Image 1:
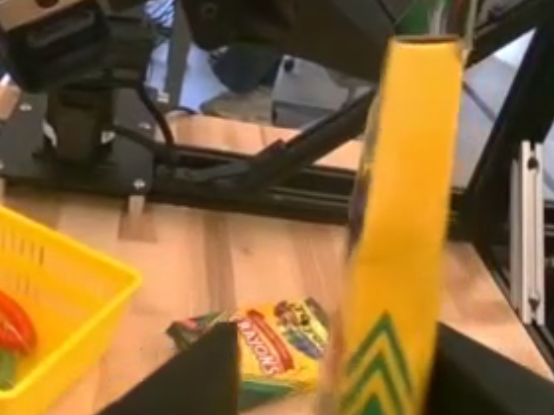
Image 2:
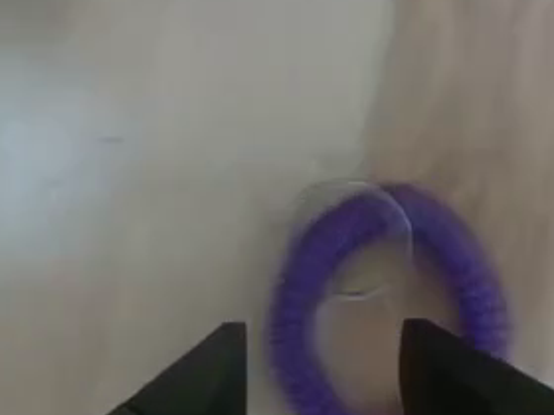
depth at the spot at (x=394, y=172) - 133 mm.
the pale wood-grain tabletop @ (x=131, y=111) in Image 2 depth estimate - 127 mm.
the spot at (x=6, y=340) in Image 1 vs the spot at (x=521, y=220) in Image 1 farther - The spot at (x=521, y=220) in Image 1.
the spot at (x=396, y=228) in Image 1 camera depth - 86 mm.
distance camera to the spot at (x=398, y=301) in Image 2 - 132 mm.
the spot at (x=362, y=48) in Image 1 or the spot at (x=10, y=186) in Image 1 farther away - The spot at (x=10, y=186) in Image 1.
